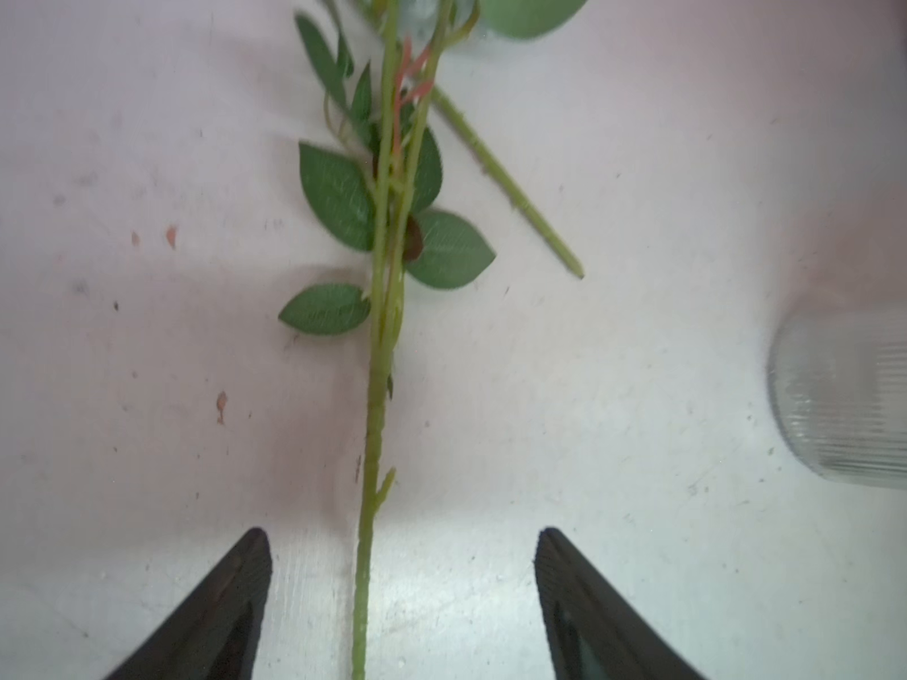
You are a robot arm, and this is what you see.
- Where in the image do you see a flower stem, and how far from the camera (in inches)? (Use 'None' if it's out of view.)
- 375,407, 6 inches
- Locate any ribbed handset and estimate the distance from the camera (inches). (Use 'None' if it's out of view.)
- None
